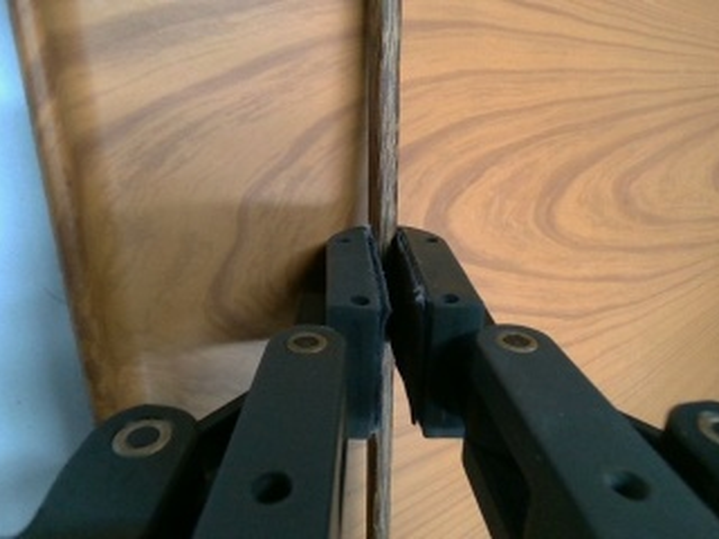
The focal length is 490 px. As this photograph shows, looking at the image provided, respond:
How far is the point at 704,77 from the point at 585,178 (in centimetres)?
10.1

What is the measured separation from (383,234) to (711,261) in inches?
8.81

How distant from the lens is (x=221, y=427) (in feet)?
0.22

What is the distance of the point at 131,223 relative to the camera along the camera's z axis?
0.08 m

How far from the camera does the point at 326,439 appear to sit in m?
0.05

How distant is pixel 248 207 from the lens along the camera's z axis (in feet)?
0.30

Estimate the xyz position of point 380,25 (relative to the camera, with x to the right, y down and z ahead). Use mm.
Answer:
(4, -50, 99)

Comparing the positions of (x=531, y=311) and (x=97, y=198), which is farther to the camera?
(x=531, y=311)

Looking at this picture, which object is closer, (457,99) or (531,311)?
(457,99)

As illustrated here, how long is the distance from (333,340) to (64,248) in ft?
0.14

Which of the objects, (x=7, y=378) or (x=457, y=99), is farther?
(x=457, y=99)

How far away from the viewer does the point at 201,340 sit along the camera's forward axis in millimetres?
90

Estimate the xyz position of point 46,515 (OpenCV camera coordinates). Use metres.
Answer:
(-0.031, 0.024, 0.047)

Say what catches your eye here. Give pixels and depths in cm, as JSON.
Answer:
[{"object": "chopstick", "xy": [383, 135], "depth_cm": 10.2}]

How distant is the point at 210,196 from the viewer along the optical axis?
0.09m

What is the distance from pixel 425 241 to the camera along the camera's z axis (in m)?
0.09

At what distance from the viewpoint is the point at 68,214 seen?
0.228ft

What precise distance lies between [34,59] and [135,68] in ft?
0.05
